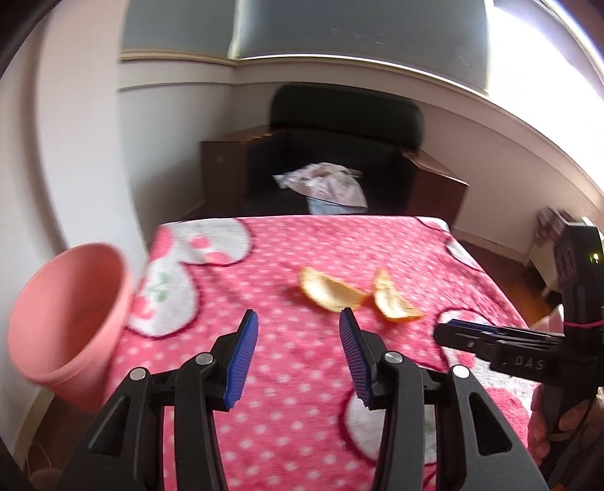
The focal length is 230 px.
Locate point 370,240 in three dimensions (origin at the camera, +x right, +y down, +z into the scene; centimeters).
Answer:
(10.9, -2.5, 35.0)

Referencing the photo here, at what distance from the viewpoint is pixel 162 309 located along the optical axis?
0.213 metres

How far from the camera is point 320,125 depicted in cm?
105.0

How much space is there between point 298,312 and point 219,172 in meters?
0.687

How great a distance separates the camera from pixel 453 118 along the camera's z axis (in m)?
0.939

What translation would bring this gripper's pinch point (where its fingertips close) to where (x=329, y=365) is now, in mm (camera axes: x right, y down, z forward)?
(26, 61, 57)

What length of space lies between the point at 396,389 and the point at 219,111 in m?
1.565

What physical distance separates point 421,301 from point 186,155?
4.183 ft

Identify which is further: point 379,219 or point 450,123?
point 450,123

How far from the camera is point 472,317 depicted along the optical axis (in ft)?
0.764

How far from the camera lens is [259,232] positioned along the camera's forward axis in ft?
1.094

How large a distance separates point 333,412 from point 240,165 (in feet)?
2.452

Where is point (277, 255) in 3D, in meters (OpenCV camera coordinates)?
(-0.030, -0.001, 0.305)

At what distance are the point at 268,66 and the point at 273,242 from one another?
135.7 centimetres

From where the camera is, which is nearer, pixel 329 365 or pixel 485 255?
pixel 329 365

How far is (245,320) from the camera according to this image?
108 mm

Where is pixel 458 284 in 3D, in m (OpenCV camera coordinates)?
(0.233, 0.041, 0.282)

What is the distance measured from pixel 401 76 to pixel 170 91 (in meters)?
1.187

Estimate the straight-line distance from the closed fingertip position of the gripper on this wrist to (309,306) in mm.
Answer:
113

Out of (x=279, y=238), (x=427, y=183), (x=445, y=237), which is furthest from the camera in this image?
(x=427, y=183)

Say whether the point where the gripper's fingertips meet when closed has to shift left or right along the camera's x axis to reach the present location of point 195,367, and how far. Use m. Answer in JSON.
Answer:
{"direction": "left", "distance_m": 0.038}

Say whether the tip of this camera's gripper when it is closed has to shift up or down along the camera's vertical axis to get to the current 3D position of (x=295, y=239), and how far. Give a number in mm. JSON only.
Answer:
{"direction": "up", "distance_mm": 58}

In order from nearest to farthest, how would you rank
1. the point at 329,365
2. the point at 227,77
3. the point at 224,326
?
1. the point at 329,365
2. the point at 224,326
3. the point at 227,77

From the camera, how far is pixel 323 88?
3.245 ft

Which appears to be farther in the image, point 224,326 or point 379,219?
point 379,219

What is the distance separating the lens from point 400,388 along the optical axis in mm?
61

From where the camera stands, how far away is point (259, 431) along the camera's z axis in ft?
0.443
